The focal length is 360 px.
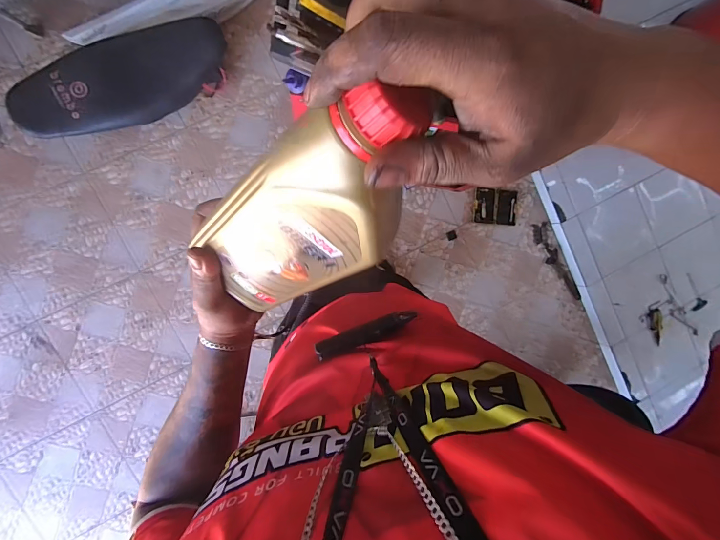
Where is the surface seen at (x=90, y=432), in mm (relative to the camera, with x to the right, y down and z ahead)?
(-995, 601, 1314)

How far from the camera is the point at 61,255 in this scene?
50.47 inches

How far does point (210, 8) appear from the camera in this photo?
1.23 m

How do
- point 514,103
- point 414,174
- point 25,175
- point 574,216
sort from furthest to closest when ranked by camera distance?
point 574,216
point 25,175
point 414,174
point 514,103

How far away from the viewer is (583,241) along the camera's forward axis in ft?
5.08

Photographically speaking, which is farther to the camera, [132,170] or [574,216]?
[574,216]

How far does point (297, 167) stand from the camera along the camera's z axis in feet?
0.62

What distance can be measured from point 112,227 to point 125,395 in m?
0.63

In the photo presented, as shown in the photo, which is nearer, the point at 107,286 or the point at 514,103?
the point at 514,103

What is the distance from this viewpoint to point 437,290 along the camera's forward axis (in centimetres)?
152.6

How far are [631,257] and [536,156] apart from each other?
1.82 metres

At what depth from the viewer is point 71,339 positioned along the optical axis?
1294 millimetres

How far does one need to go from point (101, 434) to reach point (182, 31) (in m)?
1.48

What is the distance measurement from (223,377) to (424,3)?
14.08 inches

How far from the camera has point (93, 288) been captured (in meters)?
1.30

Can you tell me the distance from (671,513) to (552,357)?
164.4 centimetres

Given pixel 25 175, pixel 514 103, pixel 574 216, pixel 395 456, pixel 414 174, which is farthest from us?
pixel 574 216

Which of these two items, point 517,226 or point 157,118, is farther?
point 517,226

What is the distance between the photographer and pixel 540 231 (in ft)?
5.17

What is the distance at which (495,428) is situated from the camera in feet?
0.75

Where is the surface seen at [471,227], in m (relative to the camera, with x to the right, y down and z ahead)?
(0.474, -0.179, 1.512)

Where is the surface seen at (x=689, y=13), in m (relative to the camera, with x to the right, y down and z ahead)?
(1.349, -1.051, 1.459)

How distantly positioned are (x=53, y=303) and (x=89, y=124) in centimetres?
64.3
